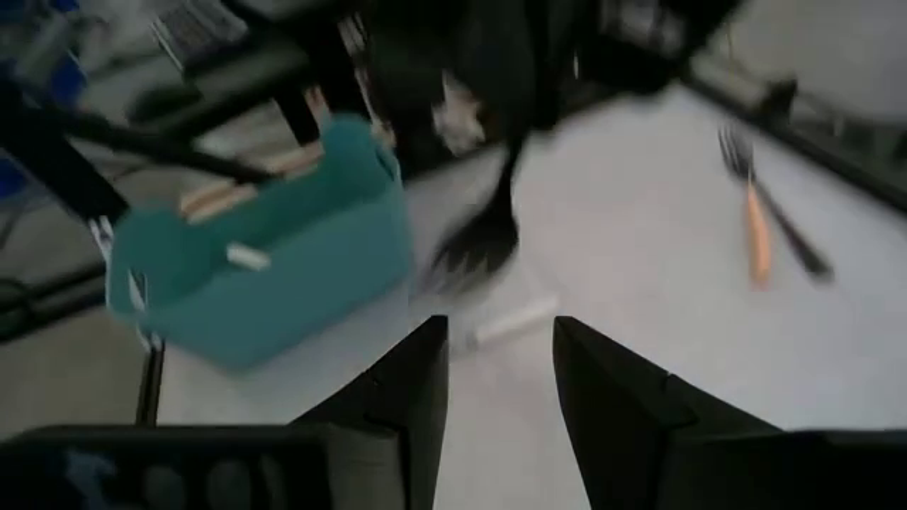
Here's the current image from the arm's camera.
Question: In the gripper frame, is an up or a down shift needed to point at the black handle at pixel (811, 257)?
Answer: down

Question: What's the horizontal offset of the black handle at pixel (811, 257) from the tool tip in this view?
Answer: right by 31.4 centimetres

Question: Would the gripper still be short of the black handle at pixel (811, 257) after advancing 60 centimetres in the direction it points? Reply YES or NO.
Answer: NO

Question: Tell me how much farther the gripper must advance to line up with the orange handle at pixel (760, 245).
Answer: approximately 30.8 centimetres

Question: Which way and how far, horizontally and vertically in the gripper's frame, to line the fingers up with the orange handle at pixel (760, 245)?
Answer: right by 27.1 centimetres, down by 8.3 centimetres

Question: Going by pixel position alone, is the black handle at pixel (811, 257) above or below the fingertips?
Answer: above

